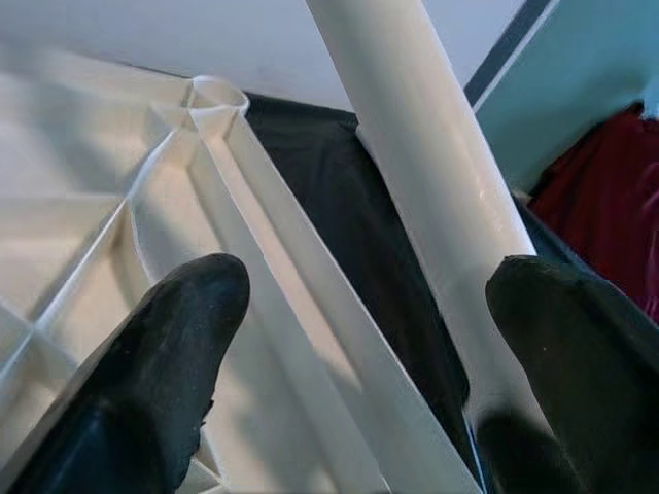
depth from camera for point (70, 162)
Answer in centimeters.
26.2 cm
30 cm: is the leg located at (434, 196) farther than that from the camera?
No
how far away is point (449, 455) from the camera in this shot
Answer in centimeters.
21.5 cm
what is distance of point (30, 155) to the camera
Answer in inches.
9.9 in
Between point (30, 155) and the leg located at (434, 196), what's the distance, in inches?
10.0 in
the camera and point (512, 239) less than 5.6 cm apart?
No
